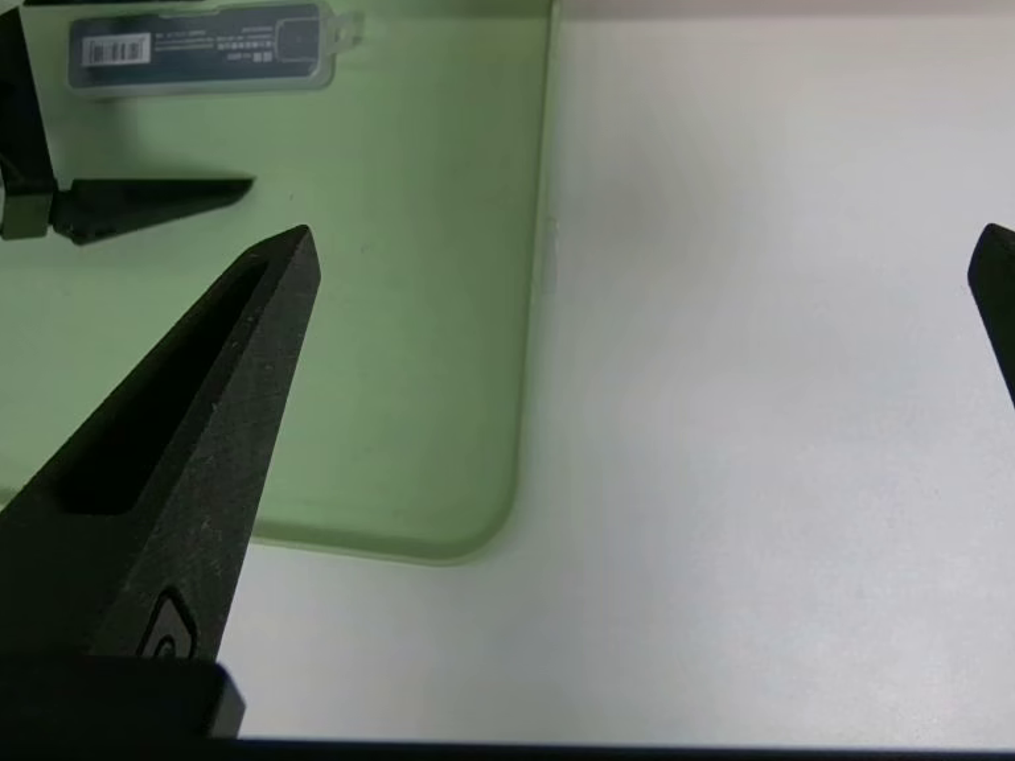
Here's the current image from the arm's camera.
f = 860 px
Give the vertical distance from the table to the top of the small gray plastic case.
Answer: 0.8 inches
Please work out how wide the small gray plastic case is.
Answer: 1.4 inches
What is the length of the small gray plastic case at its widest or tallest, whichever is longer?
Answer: 5.2 inches
